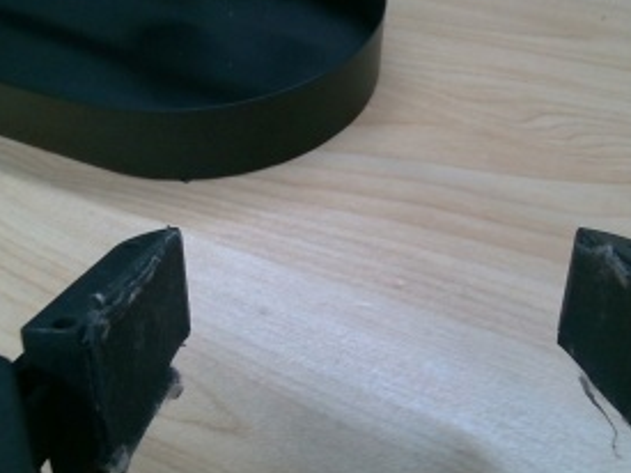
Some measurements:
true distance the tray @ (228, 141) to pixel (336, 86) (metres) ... 0.042
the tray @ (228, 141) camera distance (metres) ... 0.166
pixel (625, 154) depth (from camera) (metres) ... 0.185
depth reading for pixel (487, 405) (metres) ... 0.126
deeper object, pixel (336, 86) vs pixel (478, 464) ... pixel (336, 86)
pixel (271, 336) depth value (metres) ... 0.139
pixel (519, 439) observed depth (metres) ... 0.121
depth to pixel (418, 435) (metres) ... 0.122
